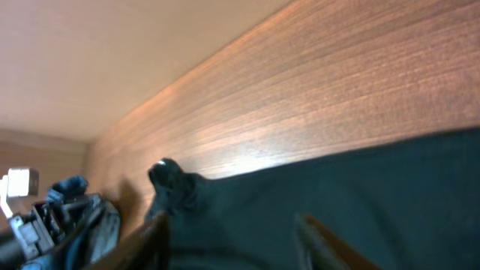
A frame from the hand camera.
Input: Compute the lateral displacement of the black fabric seen at (392, 194) from the center of the fingertips.
a. right by 13.3cm
b. left by 13.3cm
Output: a
Input: After a 4.2cm push forward along its pointing axis, is the end effector still shy of the black fabric seen at (392, 194)?
a. Yes
b. No
Output: a
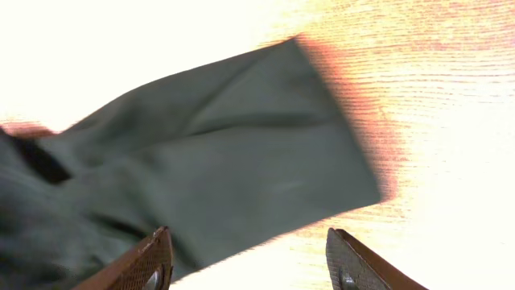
Input: Compute the lateral displacement of the black fabric seen at (217, 155) from the center of the fingertips.
a. right by 3.1cm
b. left by 3.1cm
Output: b
Input: After a 6cm push forward along its pointing axis, is the end effector still shy of the black fabric seen at (217, 155)?
a. Yes
b. No
Output: a
